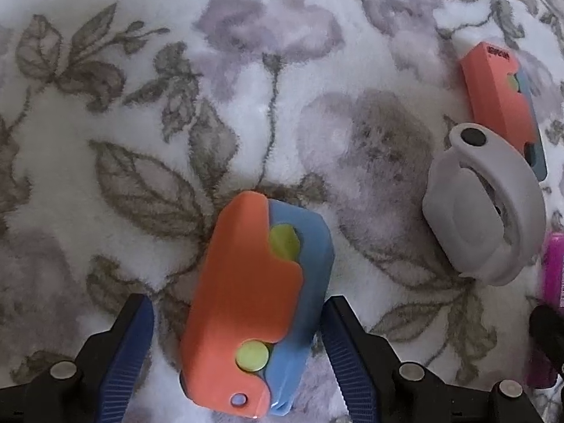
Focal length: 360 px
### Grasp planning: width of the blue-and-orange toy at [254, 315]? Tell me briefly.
That'd be about 4.1cm.

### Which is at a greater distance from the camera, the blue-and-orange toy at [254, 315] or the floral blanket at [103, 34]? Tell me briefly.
The floral blanket is farther.

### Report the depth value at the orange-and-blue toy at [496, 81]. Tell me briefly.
Close to 12.6cm.

